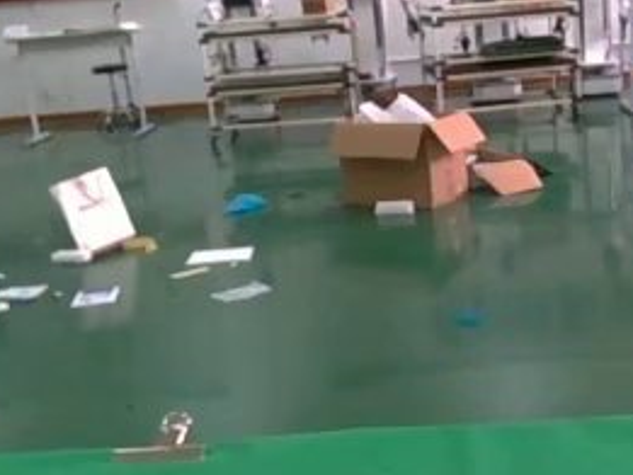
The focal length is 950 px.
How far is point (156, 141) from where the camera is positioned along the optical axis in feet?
22.180

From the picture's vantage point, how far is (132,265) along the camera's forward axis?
409.7 centimetres

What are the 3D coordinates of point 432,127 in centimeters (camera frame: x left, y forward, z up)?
(-51.6, 417.5, 48.3)

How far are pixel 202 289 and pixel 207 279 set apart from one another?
0.137 m

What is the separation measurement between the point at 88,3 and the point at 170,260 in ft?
10.965

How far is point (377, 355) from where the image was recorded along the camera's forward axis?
292.5cm

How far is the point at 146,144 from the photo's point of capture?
6690 mm

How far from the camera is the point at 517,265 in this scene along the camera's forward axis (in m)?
3.628

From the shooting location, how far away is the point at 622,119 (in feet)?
20.851

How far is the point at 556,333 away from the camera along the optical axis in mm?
2947

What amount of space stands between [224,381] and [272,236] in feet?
5.029

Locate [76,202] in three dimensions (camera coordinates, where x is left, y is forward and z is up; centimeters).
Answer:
(96.5, 404.1, 13.9)

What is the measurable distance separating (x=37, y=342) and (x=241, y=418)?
39.96 inches

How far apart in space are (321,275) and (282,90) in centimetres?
320.5

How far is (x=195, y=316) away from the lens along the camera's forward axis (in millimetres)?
3427

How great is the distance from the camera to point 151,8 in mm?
6819

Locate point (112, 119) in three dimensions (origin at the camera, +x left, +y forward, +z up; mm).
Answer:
(1467, 7247, 855)

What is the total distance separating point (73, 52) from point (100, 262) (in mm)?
3178
